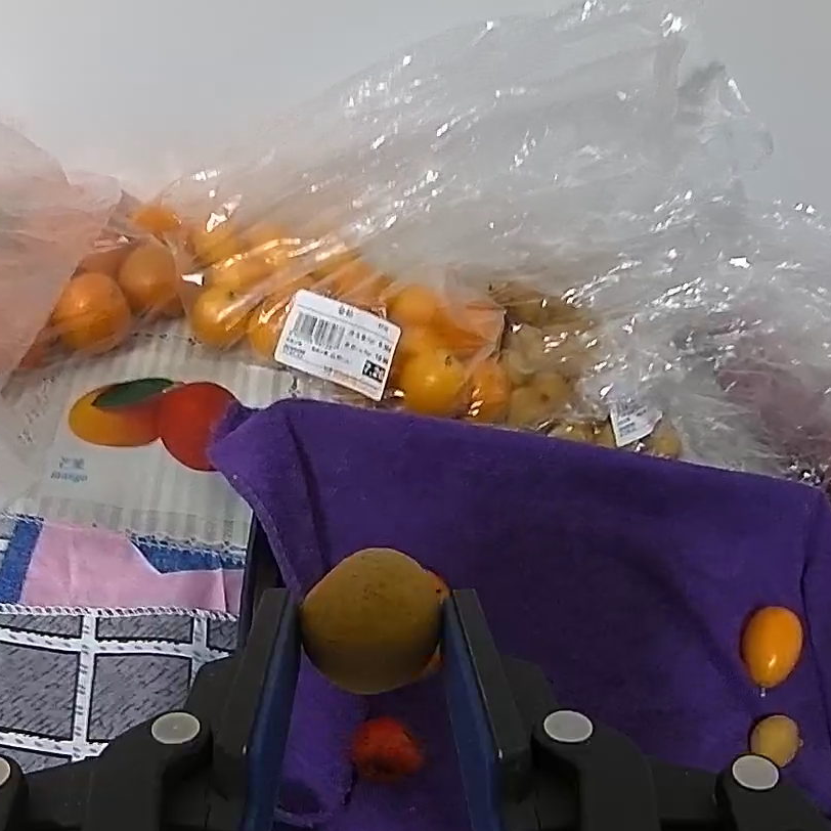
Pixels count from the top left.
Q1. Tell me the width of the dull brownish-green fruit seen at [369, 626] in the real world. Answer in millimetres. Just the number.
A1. 26

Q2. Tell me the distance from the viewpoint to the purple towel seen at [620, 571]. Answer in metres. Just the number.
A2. 0.275

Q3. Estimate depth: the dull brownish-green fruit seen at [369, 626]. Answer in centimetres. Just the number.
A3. 10.9

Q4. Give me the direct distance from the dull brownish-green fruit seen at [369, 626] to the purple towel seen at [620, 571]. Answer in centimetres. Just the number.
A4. 20.6

